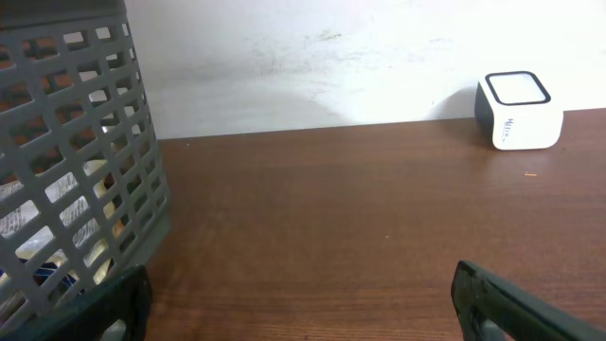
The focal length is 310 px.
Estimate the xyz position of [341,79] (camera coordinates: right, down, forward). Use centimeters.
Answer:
(7.0, -17.4, 58.0)

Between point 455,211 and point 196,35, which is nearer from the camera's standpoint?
point 455,211

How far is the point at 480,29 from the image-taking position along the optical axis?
507mm

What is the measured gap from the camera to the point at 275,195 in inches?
17.31

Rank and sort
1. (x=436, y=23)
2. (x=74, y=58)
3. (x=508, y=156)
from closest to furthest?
(x=74, y=58) < (x=508, y=156) < (x=436, y=23)

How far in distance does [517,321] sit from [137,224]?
0.363 metres

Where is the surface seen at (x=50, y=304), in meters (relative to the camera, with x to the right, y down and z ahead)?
(-0.187, 0.098, 0.224)

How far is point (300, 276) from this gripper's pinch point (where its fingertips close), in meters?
0.227

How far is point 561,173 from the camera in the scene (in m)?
0.402

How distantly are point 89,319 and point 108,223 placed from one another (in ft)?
0.860

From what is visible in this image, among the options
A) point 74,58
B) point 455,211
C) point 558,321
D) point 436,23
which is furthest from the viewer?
point 436,23

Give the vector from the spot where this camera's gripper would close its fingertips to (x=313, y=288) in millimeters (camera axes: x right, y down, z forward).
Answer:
(10, 79, 201)

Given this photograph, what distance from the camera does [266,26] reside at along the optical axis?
54.8 cm

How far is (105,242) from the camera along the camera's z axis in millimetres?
292

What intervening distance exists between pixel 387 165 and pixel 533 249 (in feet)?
0.712

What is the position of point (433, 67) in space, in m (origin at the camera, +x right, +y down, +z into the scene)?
(0.231, -0.186, 0.549)

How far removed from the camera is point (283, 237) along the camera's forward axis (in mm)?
364

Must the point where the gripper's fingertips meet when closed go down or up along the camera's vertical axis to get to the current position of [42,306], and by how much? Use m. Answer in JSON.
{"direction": "down", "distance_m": 0.061}

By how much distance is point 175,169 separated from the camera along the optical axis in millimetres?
553

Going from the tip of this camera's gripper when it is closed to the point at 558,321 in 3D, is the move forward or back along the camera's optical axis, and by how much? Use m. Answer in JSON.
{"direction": "back", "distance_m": 0.033}

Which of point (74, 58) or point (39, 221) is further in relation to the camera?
point (74, 58)

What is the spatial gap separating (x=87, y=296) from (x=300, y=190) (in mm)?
374

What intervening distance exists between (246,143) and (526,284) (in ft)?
1.599

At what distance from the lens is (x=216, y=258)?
13.63 inches

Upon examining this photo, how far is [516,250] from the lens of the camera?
12.01 inches

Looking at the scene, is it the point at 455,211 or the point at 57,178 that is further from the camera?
the point at 455,211

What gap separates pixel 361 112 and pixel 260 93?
20.3 centimetres
